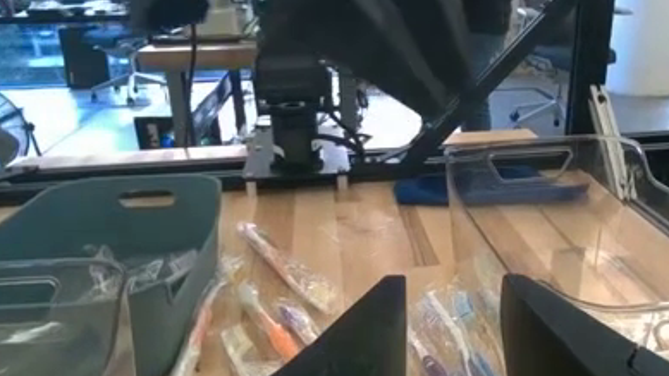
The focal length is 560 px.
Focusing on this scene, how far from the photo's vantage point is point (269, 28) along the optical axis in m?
0.23

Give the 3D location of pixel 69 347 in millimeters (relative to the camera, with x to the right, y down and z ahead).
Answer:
(-147, 90, 332)

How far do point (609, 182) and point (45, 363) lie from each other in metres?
0.55

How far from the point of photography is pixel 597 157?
61.8 centimetres

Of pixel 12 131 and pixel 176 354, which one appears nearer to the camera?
pixel 176 354

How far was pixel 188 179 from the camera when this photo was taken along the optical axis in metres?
0.50

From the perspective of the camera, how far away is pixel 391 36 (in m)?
0.21

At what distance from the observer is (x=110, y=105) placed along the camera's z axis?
12.581ft

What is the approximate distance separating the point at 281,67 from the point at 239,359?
345mm

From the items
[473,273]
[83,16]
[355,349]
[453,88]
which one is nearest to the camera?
[355,349]

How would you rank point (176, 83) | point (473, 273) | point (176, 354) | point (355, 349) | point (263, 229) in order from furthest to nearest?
point (176, 83), point (263, 229), point (473, 273), point (176, 354), point (355, 349)

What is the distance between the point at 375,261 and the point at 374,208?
12.0 centimetres

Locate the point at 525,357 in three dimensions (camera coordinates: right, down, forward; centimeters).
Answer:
(3.0, 2.7, 8.4)

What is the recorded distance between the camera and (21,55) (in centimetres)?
394.1

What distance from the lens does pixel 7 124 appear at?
3.33 meters

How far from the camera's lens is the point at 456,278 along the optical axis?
457mm

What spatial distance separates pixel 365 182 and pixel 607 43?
0.34 m

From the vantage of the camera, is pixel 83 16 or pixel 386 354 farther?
pixel 83 16

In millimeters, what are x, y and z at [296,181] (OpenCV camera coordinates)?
(-42, -8, 673)

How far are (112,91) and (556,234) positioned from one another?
3.75 metres

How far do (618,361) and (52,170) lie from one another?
77.2cm

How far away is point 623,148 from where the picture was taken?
1.860ft

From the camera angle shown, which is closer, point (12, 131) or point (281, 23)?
point (281, 23)
